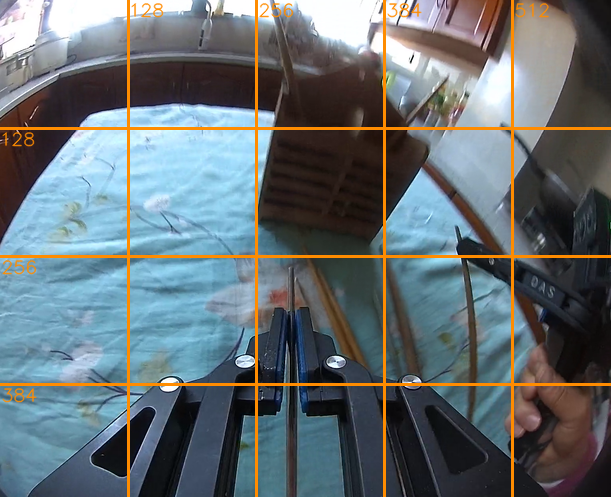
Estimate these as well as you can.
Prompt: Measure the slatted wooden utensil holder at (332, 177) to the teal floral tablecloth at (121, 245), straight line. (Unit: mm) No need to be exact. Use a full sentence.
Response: Between the slatted wooden utensil holder at (332, 177) and the teal floral tablecloth at (121, 245), the distance is 208 mm.

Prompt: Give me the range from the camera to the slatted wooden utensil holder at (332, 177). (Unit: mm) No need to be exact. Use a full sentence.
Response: The distance from the camera to the slatted wooden utensil holder at (332, 177) is 222 mm.

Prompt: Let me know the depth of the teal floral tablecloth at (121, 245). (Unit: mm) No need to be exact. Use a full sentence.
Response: In camera coordinates, the teal floral tablecloth at (121, 245) has a depth of 180 mm.

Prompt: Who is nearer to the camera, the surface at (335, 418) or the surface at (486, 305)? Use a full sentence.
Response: Comparing how far the surface at (335, 418) and the surface at (486, 305) are from the camera, the nearer is the surface at (335, 418).

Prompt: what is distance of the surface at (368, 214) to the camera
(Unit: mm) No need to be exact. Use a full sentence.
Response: Relative to the camera, the surface at (368, 214) sits at a depth of 262 mm.

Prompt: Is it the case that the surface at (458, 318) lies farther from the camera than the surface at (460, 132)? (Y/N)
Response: N

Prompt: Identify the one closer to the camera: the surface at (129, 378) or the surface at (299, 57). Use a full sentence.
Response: In the comparison between the surface at (129, 378) and the surface at (299, 57), the closer to the camera is the surface at (129, 378).

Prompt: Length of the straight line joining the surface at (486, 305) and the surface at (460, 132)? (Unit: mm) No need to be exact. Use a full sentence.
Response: A string stretched from the surface at (486, 305) to the surface at (460, 132) would measure 793 mm.

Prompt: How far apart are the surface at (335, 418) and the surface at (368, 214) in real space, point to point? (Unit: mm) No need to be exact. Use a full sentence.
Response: In the real scene, the surface at (335, 418) and the surface at (368, 214) are separated by 201 mm, point to point.

